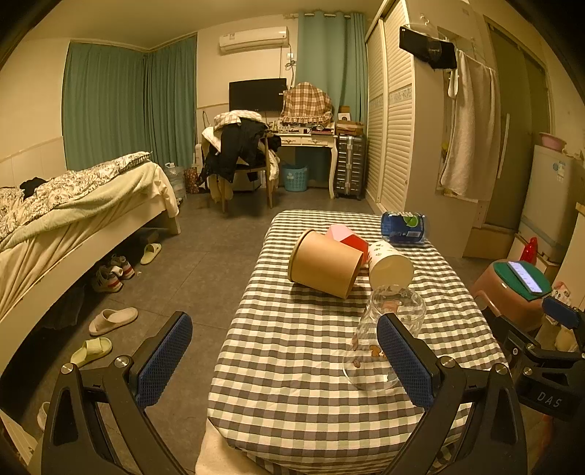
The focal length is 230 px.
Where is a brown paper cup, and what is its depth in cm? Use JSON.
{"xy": [324, 269], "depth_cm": 29.3}
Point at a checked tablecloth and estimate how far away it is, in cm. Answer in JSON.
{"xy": [304, 365], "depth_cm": 22.1}
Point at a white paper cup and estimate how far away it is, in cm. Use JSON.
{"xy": [389, 265], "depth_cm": 29.9}
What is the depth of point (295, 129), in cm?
222.8
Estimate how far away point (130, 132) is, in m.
2.40
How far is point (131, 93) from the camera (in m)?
2.11
